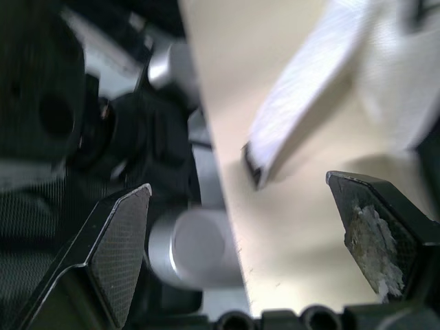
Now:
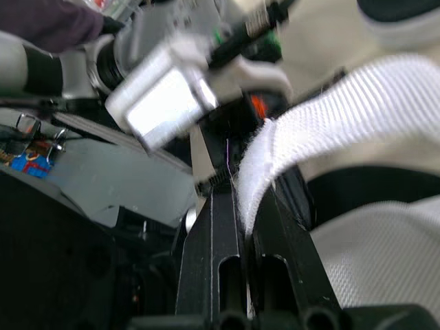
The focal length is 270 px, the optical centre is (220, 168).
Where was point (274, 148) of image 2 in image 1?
moved
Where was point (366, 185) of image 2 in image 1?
out of view
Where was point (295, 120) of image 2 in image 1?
moved
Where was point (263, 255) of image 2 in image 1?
on the gripper
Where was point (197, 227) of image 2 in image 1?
on the gripper
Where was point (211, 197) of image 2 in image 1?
on the gripper
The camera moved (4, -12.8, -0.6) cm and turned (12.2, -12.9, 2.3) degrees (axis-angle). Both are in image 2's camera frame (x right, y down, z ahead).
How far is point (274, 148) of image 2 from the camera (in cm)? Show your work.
Match in image 1: it moved, so can't triangulate
Estimated depth ≈ 6.6 cm
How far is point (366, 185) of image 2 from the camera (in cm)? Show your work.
Match in image 1: out of view, so can't triangulate
Estimated depth ≈ 14.6 cm
